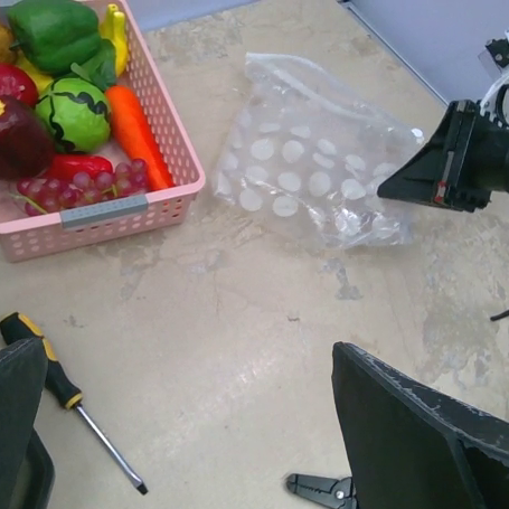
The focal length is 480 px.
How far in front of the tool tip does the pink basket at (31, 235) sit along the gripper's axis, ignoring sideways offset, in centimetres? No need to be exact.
24 centimetres
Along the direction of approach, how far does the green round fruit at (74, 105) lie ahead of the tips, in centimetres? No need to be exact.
37 centimetres
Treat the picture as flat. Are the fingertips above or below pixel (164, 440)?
above
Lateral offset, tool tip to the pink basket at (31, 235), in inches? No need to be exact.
6 inches to the left
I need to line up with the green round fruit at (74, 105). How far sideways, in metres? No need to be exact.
0.13 metres to the left
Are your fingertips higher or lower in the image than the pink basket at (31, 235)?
lower
